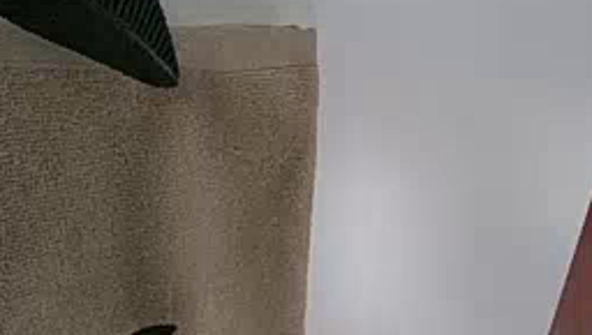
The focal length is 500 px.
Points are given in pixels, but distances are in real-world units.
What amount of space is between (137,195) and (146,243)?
2.5cm

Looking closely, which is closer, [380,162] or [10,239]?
[10,239]

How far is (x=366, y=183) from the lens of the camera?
0.31 m

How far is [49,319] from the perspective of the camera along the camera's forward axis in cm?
23.4

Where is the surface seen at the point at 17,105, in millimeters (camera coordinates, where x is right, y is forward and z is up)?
(-99, 198, 22)

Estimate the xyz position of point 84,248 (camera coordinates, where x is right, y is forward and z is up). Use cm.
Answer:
(-9.1, 23.3, -3.6)

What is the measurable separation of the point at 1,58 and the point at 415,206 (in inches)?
9.65

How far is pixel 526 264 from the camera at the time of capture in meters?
0.45

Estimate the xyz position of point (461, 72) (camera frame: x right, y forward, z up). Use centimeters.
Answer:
(10.8, 31.9, 6.2)

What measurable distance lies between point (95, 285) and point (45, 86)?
0.303 feet

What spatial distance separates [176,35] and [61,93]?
0.167ft

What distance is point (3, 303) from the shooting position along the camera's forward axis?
0.22m

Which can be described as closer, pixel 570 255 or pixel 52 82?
pixel 52 82

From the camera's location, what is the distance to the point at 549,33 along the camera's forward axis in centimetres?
34.9

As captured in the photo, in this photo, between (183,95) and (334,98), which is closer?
(183,95)

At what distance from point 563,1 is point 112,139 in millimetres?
312

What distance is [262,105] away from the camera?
24.4 centimetres

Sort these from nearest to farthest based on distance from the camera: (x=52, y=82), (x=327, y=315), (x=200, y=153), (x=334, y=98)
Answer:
(x=52, y=82), (x=200, y=153), (x=334, y=98), (x=327, y=315)

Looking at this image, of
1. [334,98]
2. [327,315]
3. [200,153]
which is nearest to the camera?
[200,153]

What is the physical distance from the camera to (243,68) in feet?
0.78

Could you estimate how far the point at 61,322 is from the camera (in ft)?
0.78

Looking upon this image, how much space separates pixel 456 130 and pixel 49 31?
0.26 metres

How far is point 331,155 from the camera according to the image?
29.1 cm
